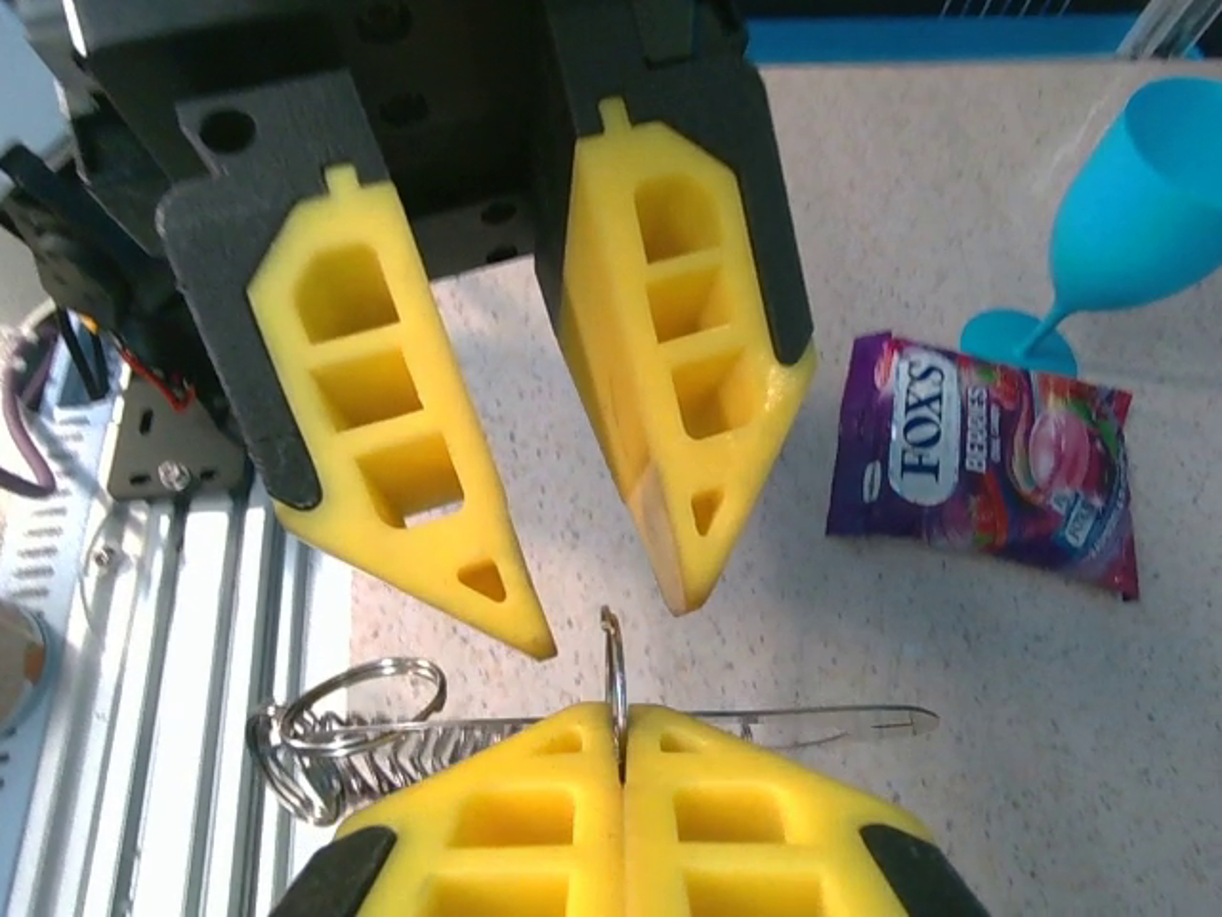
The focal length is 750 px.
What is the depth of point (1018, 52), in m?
0.637
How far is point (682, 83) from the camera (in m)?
0.094
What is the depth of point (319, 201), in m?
0.086
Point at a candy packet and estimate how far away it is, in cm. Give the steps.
Location: (965, 453)
Edge pixels: (841, 429), (1129, 492)
Size in pixels = sqrt((1129 - 841)**2 + (492 - 429)**2) = 295 px
Physical size ~ 15.4 cm
Distance from the camera = focal length * physical size / size in pixels = 750 * 15.4 / 295 = 39.2 cm
